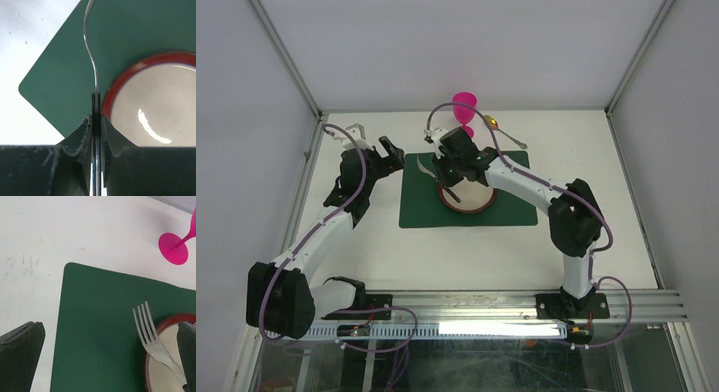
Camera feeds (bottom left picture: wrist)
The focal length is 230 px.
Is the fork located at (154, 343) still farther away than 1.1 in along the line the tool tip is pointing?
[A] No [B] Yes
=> [B]
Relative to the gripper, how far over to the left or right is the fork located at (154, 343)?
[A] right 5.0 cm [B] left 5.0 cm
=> [A]
